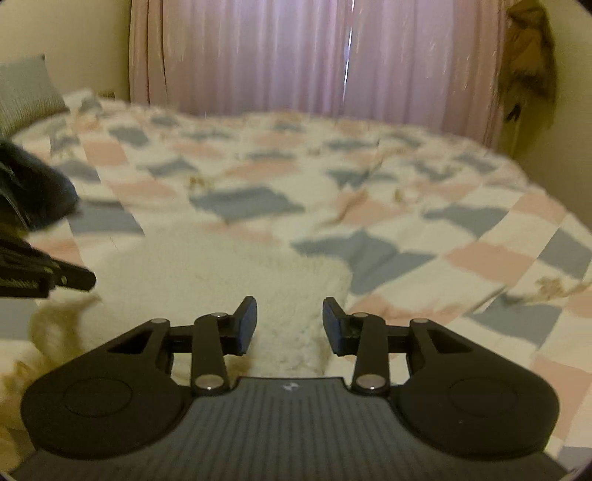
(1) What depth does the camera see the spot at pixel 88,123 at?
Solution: About 772 millimetres.
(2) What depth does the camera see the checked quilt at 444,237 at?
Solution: About 434 millimetres.
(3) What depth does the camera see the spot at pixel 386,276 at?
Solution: About 352 millimetres.
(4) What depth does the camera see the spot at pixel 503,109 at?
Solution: About 1343 millimetres.
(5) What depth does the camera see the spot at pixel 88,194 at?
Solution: About 465 millimetres.
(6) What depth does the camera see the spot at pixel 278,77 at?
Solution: About 1508 millimetres.
